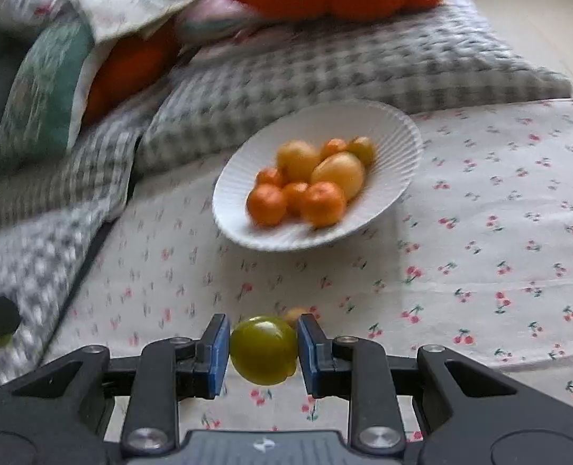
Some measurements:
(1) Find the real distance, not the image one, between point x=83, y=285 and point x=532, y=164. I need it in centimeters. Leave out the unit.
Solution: 54.1
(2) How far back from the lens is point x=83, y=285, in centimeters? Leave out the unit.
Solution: 45.8
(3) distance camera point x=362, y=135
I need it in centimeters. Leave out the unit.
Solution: 40.6
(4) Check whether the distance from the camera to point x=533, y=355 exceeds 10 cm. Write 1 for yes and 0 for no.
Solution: 1
